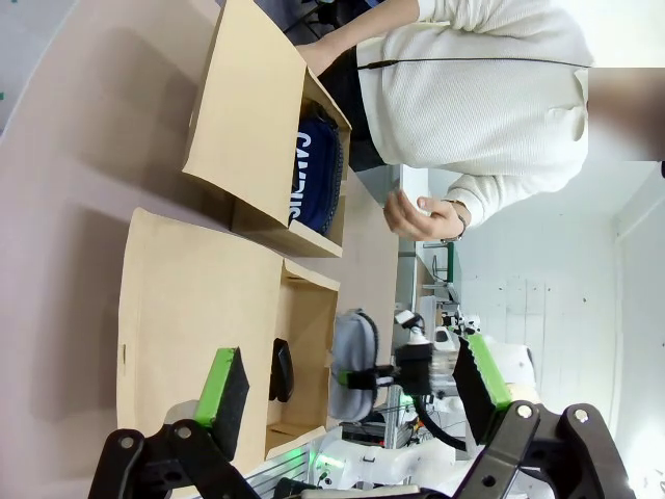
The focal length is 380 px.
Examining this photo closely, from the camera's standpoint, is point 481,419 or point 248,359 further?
point 248,359

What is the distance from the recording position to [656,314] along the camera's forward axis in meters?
2.140

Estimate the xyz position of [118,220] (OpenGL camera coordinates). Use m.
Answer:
(-0.202, 0.032, -0.317)

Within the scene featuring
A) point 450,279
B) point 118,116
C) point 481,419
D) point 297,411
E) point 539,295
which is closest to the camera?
point 481,419

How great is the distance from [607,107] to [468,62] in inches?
12.77

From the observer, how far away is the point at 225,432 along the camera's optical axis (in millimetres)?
108

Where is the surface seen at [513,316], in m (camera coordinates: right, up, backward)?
(1.637, -0.555, -3.106)

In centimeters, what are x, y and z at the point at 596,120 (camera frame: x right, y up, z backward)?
(57.3, 29.2, -63.8)

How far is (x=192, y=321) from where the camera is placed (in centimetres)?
31.5

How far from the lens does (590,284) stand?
2894 millimetres

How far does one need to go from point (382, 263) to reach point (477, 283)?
254.5cm

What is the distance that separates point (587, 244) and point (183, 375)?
12.212 ft

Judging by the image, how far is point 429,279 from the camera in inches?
91.48

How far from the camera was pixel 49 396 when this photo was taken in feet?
0.771

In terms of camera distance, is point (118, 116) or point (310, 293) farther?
point (310, 293)

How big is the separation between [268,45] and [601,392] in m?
3.573

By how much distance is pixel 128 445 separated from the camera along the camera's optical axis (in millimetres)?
85

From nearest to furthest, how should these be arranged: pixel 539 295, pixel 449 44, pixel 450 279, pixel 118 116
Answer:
pixel 118 116, pixel 449 44, pixel 450 279, pixel 539 295

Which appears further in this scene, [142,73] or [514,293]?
[514,293]

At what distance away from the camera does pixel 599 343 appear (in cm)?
269.6

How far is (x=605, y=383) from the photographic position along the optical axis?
256.0 cm

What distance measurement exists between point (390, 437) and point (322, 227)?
1.734 m

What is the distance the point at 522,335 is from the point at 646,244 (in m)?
1.398
